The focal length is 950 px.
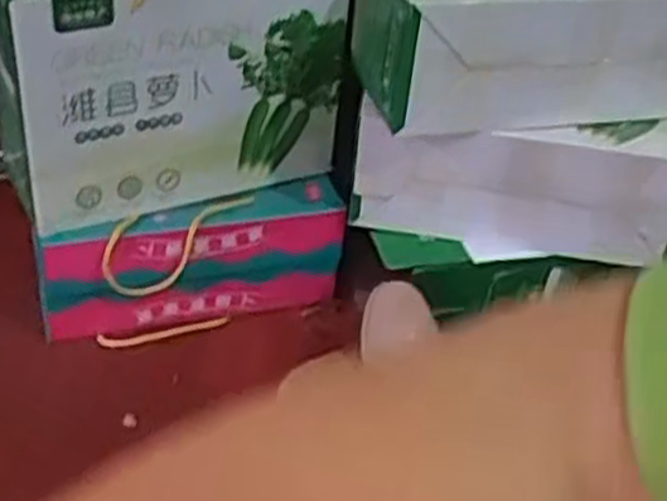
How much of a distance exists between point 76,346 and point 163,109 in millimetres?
288

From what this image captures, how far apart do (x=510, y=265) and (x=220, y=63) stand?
378mm

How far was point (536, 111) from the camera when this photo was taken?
955mm

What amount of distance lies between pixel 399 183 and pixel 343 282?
15.1 cm

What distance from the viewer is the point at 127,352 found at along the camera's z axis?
1057 mm

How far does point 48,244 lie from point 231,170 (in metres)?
0.212

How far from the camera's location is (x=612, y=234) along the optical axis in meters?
1.024

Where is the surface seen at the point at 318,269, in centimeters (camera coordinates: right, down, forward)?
(-1.7, 2.2, 108.9)

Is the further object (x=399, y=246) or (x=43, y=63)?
(x=399, y=246)

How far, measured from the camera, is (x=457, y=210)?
3.335 ft

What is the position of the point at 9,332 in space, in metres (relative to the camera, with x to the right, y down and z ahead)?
(-0.361, 0.091, 1.059)

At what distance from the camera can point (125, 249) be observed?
100.4 centimetres

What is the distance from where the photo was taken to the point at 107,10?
2.891 ft

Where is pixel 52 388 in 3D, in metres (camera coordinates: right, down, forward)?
(-0.303, 0.148, 1.026)

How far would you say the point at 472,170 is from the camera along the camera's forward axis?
0.986 meters

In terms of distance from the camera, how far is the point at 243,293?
1.089m

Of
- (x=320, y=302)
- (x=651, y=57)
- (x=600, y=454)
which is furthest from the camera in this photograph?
(x=320, y=302)

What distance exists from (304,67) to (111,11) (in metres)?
0.226

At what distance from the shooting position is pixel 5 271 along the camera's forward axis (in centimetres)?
110.2

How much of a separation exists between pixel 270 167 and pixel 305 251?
10.4 cm

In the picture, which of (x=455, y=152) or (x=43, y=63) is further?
(x=455, y=152)

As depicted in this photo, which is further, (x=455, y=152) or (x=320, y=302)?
(x=320, y=302)

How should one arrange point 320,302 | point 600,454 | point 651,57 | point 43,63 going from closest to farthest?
point 600,454 → point 43,63 → point 651,57 → point 320,302
